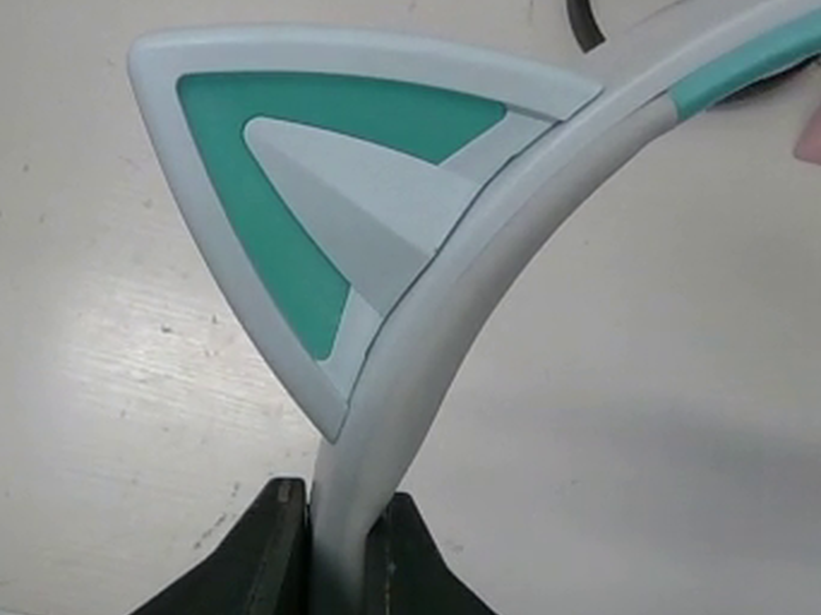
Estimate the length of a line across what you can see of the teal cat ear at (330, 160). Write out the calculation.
Actual size ≈ 3.9 cm
Endpoints: (165, 34), (442, 245)
Apparent size = sqrt((442 - 165)^2 + (245 - 34)^2) = 348 px
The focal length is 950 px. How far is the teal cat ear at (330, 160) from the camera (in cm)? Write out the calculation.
Distance = focal length * actual size / apparent size = 950 * 3.9 / 348 = 10.6 cm
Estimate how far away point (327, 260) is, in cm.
11.3
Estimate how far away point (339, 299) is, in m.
0.115
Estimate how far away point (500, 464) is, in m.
0.497
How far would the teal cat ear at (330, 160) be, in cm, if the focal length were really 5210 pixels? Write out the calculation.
Distance = focal length * actual size / apparent size = 5210 * 3.9 / 348 = 58.4 cm
